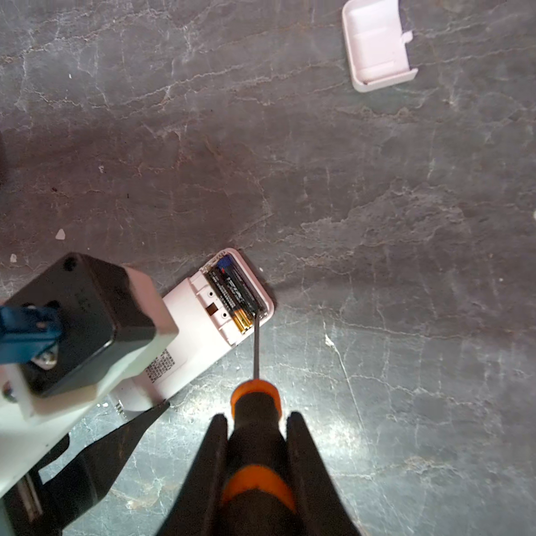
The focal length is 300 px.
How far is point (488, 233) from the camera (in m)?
0.18
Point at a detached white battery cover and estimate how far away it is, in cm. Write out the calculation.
Location: (374, 34)
Endpoints: (346, 48), (411, 37)
Size in the image = sqrt((411 - 346)**2 + (48 - 37)**2) = 66 px
Physical size ~ 4.1 cm
Depth = focal length * physical size / size in the image = 300 * 4.1 / 66 = 18.6 cm
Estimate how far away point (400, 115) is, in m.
0.19
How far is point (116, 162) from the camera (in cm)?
23.5
